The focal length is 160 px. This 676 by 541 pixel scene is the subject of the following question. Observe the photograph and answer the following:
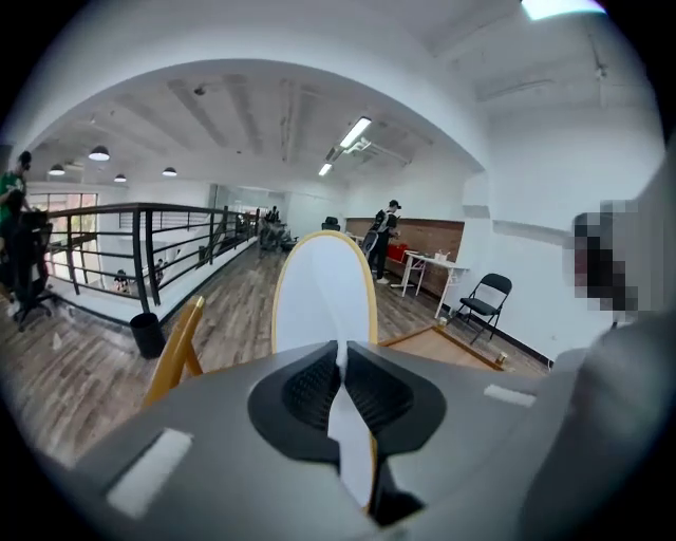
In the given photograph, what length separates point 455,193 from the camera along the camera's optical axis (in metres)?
2.193

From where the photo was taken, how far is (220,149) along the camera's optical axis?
424.2 centimetres

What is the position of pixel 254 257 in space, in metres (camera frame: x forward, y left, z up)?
(3.456, 1.992, 0.158)

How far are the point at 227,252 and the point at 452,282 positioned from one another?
430.6 cm

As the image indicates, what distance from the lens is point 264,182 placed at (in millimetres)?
5215

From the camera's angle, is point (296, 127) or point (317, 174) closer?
point (296, 127)

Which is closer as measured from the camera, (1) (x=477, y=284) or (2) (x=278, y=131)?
(1) (x=477, y=284)

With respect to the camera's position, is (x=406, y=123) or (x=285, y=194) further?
(x=285, y=194)

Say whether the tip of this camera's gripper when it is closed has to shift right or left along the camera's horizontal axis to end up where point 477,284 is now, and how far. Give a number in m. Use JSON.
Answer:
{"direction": "right", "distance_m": 1.814}

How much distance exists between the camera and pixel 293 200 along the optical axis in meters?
5.449

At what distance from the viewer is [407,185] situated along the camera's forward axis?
327.0cm

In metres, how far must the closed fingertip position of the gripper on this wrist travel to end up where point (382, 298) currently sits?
2.443

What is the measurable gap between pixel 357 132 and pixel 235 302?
11.103 ft

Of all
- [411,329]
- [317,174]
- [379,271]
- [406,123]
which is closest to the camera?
[406,123]

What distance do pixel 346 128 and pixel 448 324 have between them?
4.408 metres

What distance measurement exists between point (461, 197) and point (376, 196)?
8.507 ft

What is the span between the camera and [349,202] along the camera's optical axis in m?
6.052

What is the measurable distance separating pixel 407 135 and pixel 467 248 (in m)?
2.599

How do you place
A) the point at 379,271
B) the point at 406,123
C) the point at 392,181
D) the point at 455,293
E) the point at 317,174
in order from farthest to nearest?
the point at 317,174
the point at 392,181
the point at 379,271
the point at 455,293
the point at 406,123

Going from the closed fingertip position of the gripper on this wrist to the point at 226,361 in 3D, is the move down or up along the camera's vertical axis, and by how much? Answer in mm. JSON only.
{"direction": "down", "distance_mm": 622}

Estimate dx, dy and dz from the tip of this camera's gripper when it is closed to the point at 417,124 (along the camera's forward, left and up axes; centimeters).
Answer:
(105.7, -76.3, 143.3)

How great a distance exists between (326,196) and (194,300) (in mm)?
6106

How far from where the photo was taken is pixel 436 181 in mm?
2537

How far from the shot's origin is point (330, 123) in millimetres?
2977

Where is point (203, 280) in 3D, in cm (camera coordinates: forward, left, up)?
(173.9, 181.4, -22.1)

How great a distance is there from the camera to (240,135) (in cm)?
361.6

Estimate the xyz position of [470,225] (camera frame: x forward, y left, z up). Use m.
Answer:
(1.913, -1.924, 0.565)
